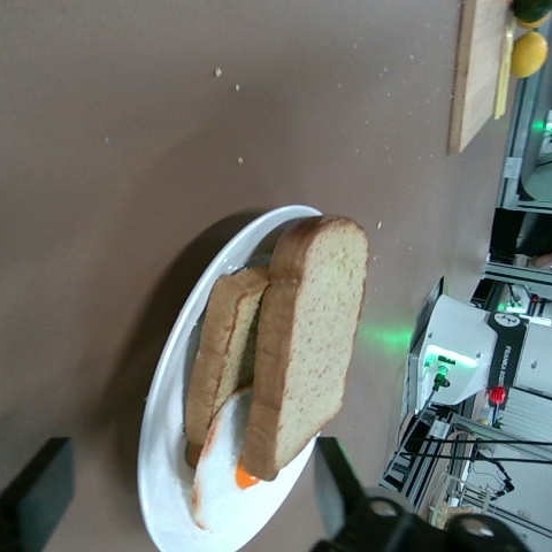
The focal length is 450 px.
which way should the gripper go, right or left, to give the bread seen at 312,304 more room? Return JSON.
Answer: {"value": "left"}
Which horizontal direction in the frame leads the bread to the plate seen at 163,472? Return JSON.
Answer: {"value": "left"}
With respect to the picture, does the bread head down or up to reach the plate seen at 163,472? Return JSON.
Answer: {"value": "down"}
